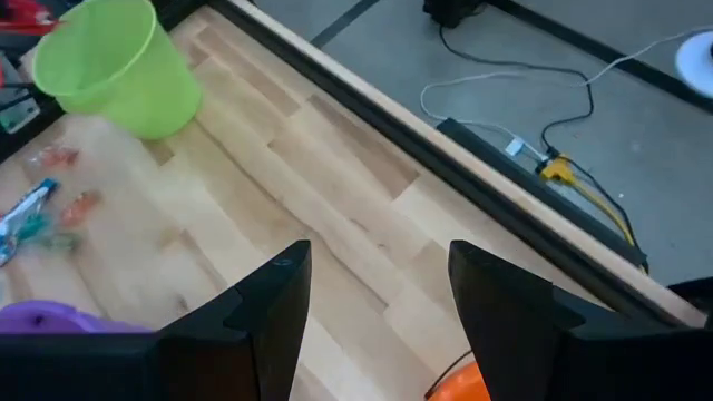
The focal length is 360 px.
Query: Should the TCP slide left or right to align with the purple bucket at (30, 316)?
Result: left
Query: For the purple bucket at (30, 316), give the up-or-down offset from the gripper's boresight in the wrist image. Report lengths in millimetres.
Result: down: 115mm
Query: camera to the purple bucket at (30, 316) distance pls
Report lengths in millimetres.
Result: about 257mm
